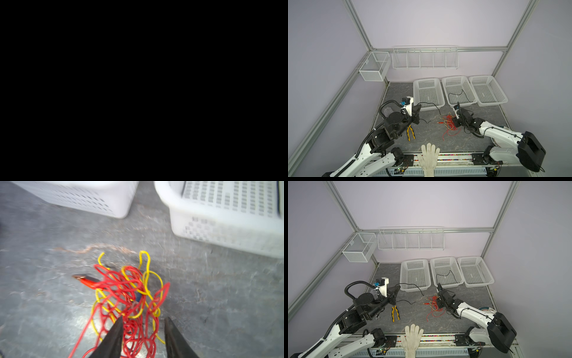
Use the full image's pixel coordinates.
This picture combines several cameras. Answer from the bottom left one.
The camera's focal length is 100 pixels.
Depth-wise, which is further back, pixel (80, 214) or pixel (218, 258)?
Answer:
pixel (80, 214)
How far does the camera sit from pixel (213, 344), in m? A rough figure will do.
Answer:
0.15
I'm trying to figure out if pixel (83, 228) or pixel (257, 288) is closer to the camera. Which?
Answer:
pixel (257, 288)
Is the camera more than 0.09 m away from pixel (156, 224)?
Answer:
yes
